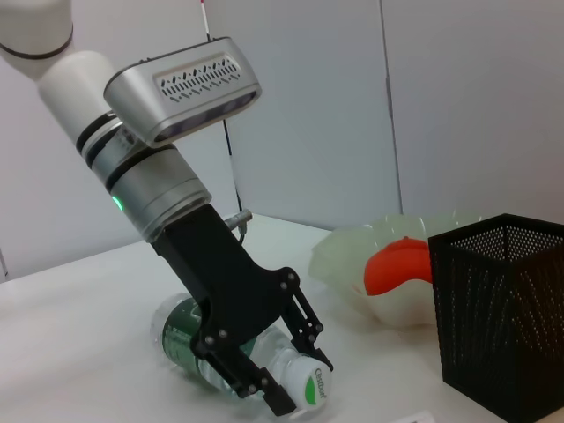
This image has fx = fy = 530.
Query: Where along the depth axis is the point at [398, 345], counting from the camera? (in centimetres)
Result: 45.4 centimeters
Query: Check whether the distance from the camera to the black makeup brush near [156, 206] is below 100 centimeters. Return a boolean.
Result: I can't find the black makeup brush in this picture.
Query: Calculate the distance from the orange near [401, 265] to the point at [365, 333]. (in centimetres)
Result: 7.0 centimeters
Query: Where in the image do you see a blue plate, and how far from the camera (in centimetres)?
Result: I can't find the blue plate in this picture.
